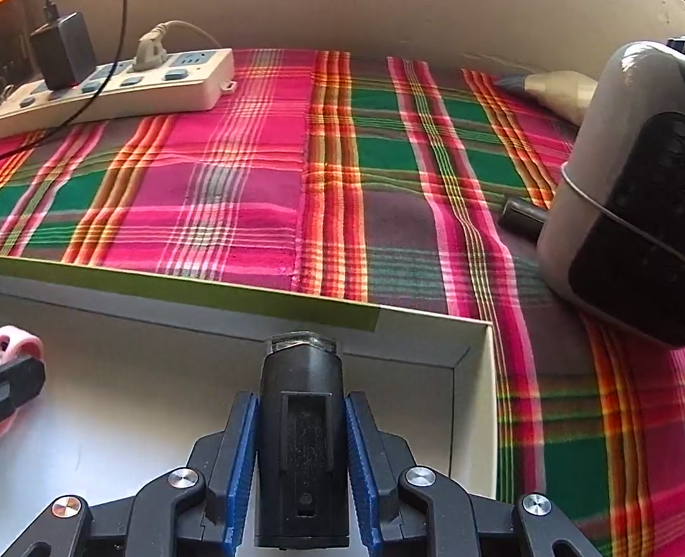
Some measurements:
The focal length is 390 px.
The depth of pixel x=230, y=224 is 18.6 centimeters.
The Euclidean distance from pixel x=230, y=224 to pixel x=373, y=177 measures 8.4 centimeters.
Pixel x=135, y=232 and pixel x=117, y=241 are 1.0 centimeters apart.
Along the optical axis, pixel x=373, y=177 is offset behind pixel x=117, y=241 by 4.1 centimeters.
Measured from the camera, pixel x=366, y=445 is 8.7 centimeters away.
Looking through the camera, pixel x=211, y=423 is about 12.5 centimeters away.
